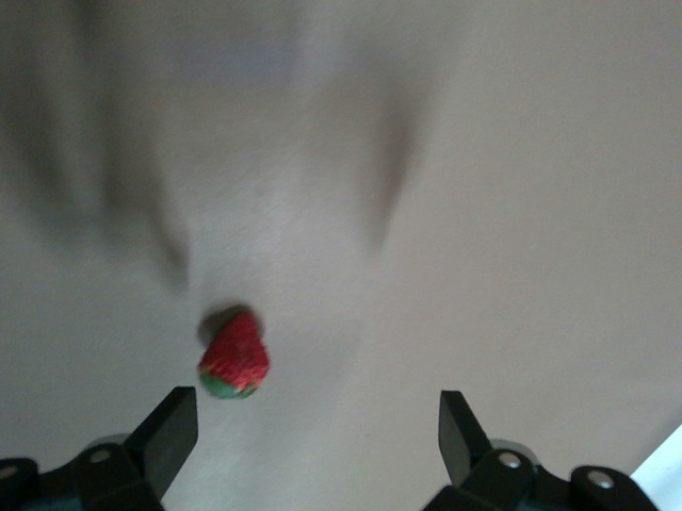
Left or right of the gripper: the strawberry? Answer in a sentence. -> The side of the gripper that the strawberry is on is the left.
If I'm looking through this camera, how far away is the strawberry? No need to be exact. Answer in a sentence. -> Along the camera's viewing axis, the strawberry is 0.18 m out.
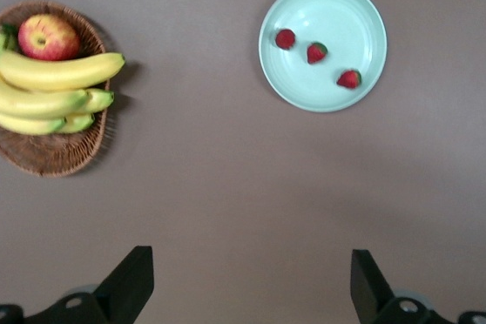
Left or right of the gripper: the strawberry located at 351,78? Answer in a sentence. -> The side of the gripper that the strawberry located at 351,78 is on is the right.
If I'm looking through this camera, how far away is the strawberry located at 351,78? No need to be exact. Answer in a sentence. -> Along the camera's viewing axis, the strawberry located at 351,78 is 0.52 m out.
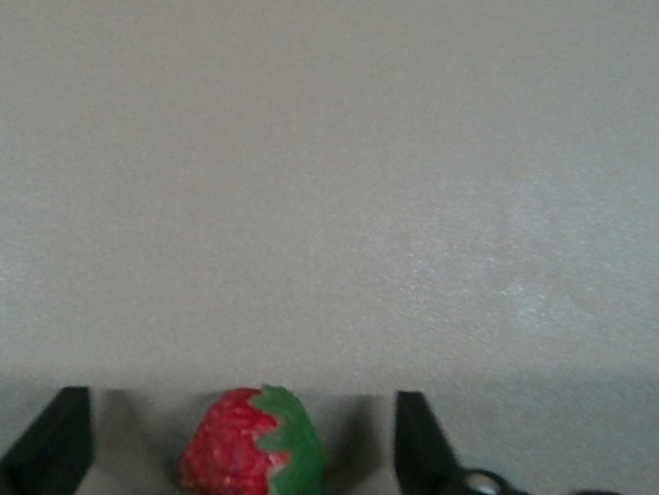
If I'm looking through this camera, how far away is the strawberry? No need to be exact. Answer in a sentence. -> Along the camera's viewing axis, the strawberry is 0.13 m out.
